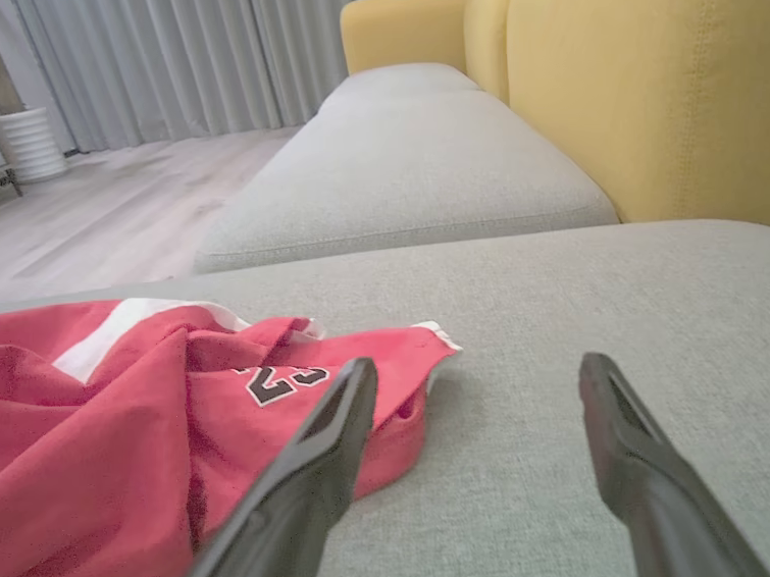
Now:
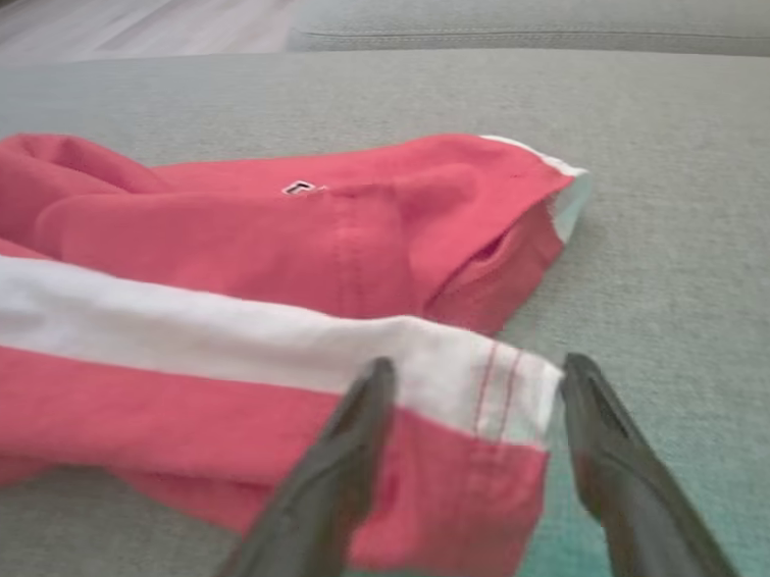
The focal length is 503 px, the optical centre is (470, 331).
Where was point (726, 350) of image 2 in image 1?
[496, 444]
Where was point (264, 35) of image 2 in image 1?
[178, 247]
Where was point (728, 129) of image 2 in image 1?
[512, 293]
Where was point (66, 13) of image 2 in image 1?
out of view
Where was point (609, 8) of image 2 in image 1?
[450, 208]
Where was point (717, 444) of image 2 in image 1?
[487, 507]
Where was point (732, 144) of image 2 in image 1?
[514, 303]
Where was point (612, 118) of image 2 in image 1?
[432, 298]
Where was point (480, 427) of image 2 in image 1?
hidden
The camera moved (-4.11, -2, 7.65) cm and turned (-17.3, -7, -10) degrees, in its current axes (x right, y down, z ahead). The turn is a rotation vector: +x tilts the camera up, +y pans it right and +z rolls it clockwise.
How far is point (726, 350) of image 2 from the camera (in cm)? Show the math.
Same point in image 1: (496, 444)
Lens distortion: small
Without the rotation = (496, 444) rotated by (17.3, 7, 10) degrees = (550, 299)
Shift in x = 550 - 726 = -176 px
Pixels from centre = 550 - 470 = 80 px
Depth = (focal length * move right - pixels from centre * move ahead) / shift = (503 * (-4.11) - 80 * 7.65) / (-176) = (-2067.33 - 612) / (-176) = -2679.33 / (-176) = 15.2 cm
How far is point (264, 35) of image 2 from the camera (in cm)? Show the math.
Same point in image 1: (178, 247)
Lens distortion: small
Without the rotation = (178, 247) rotated by (17.3, 7, 10) degrees = (260, 39)
Shift in x = 260 - 264 = -4 px, too small to triangulate
Estimated depth: about 144.4 cm
